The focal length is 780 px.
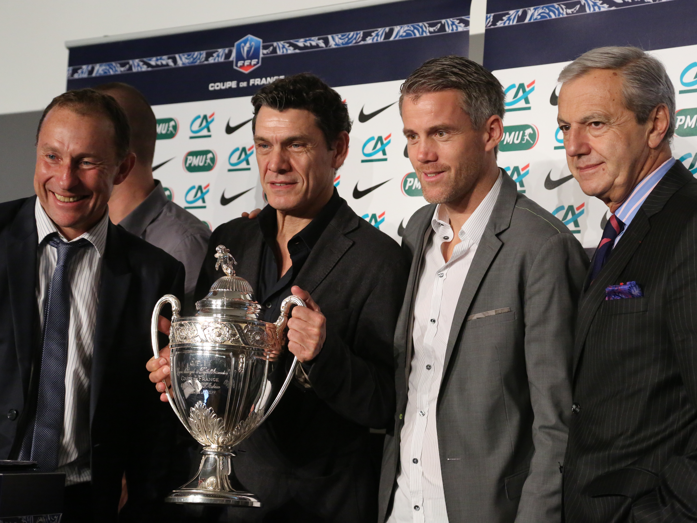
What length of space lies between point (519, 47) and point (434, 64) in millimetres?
1146

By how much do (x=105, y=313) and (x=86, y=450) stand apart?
1.59 ft

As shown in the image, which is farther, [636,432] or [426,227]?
[426,227]

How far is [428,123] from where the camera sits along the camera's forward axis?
2773 millimetres

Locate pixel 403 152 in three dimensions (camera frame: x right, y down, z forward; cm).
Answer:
(29, -57, 406)

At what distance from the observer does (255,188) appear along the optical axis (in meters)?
4.52

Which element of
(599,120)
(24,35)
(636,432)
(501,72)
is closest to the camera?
(636,432)

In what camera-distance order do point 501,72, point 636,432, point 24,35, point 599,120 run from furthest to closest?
point 24,35 > point 501,72 > point 599,120 > point 636,432

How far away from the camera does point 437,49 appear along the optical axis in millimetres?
4006

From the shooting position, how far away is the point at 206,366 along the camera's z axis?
2.36m

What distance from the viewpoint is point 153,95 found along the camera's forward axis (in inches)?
191

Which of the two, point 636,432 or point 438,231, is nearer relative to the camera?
point 636,432

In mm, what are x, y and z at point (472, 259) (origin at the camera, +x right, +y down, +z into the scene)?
(431, -8, 2700)

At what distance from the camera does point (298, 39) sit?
4444 millimetres

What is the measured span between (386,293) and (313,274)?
28 centimetres

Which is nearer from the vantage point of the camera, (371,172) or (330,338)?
(330,338)

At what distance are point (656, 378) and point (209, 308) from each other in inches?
52.5

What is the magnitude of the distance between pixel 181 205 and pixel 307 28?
4.26ft

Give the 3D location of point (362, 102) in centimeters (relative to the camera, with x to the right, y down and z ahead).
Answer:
(8, -86, 420)

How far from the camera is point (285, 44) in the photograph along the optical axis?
449cm

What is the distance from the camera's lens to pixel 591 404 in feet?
7.52

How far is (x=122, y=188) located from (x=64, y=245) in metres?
1.27

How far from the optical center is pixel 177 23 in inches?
220
